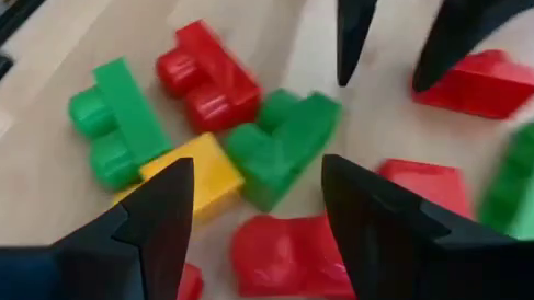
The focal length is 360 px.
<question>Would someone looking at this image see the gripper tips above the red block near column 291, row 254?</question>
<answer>yes</answer>
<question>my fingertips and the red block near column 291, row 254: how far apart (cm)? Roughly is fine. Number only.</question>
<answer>5</answer>
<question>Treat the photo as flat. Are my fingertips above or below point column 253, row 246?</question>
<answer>above</answer>
